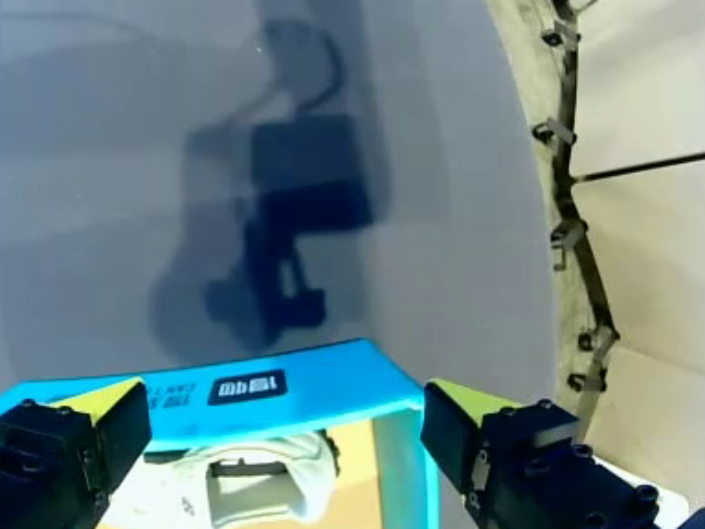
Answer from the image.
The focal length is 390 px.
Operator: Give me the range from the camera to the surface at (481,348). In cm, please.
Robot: ~39.2 cm
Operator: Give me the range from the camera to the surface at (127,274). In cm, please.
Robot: ~30.7 cm
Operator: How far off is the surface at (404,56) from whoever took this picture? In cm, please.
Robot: ~35.8 cm
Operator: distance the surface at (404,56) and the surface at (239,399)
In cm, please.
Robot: ~35.2 cm
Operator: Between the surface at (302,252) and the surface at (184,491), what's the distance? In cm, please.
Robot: ~22.2 cm
